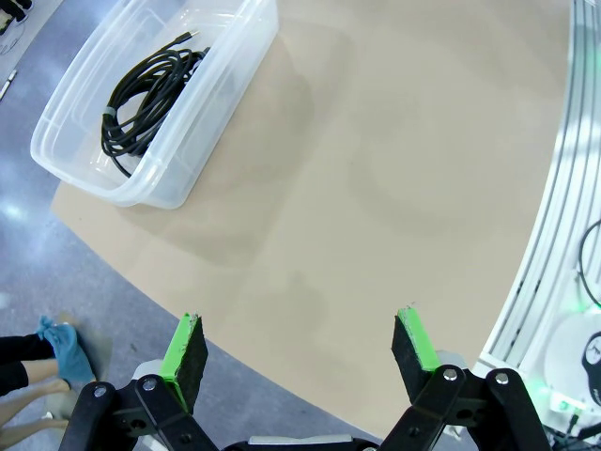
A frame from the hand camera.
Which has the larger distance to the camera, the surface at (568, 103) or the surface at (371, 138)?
the surface at (568, 103)
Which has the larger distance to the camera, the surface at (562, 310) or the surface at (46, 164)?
the surface at (562, 310)
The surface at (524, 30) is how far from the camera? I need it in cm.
36.0 cm
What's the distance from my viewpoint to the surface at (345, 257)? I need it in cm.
34.3 cm
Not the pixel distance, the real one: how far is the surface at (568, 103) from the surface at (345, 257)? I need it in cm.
56.0 cm
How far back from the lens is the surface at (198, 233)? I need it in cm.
37.3 cm
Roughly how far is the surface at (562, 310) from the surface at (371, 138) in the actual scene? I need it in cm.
40.7 cm
